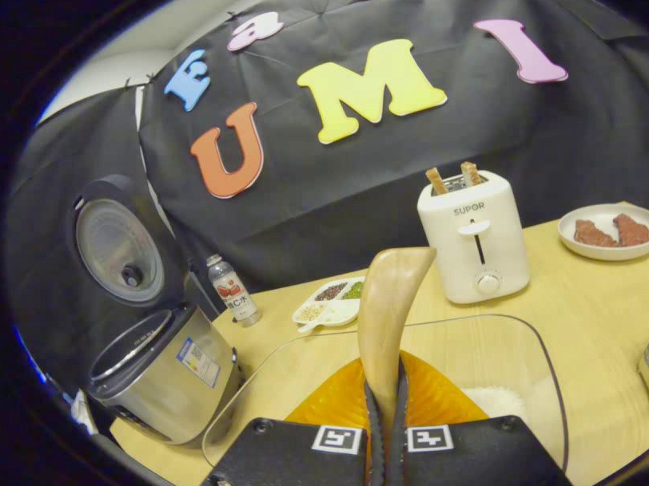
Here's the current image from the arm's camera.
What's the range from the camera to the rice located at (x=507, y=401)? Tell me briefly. Approximately 13.5 cm.
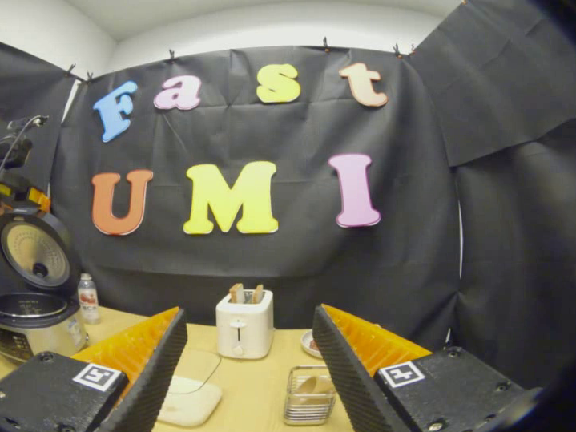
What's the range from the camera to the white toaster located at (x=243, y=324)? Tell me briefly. Approximately 53.9 cm.
